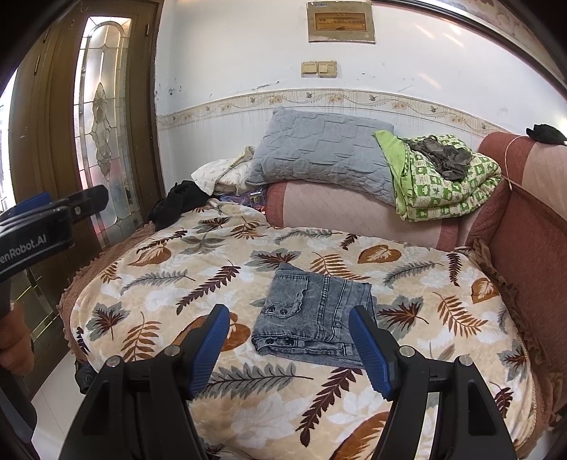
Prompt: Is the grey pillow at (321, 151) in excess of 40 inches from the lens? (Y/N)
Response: N.

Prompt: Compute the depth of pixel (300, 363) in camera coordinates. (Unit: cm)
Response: Around 35.0 centimeters.

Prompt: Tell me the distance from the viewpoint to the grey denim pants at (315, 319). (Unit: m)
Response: The camera is 0.388 meters from the grey denim pants at (315, 319).

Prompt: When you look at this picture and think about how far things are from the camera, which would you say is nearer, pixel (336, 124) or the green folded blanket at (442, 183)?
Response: The green folded blanket at (442, 183) is closest.

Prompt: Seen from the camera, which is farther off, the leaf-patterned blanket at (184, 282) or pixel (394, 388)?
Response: The leaf-patterned blanket at (184, 282) is further.

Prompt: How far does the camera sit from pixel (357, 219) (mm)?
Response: Around 774 millimeters.

